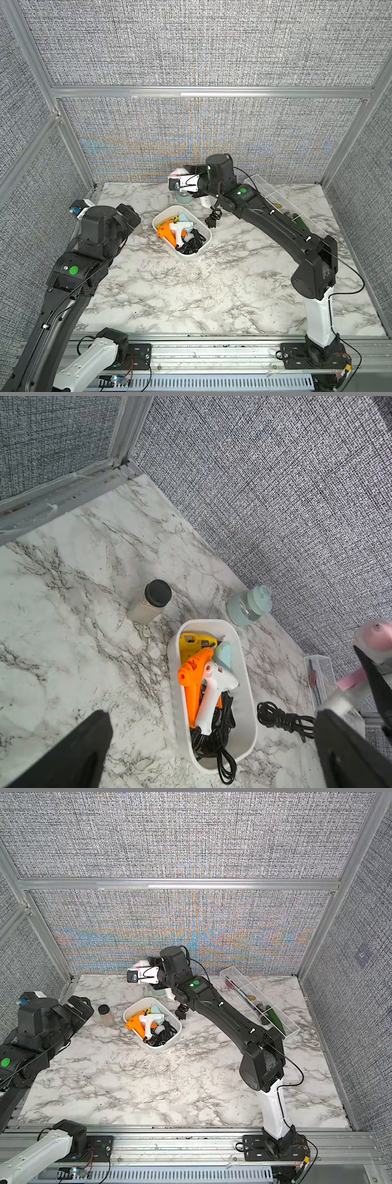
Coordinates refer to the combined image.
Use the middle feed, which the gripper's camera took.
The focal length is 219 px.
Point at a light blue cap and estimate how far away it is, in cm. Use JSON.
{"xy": [261, 600], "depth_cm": 52.3}
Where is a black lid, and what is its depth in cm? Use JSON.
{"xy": [153, 599], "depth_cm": 35.4}
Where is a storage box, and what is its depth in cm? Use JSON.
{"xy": [248, 701], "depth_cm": 46.0}
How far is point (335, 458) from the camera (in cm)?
44.8
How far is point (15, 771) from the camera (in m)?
0.27
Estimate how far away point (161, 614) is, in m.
0.47
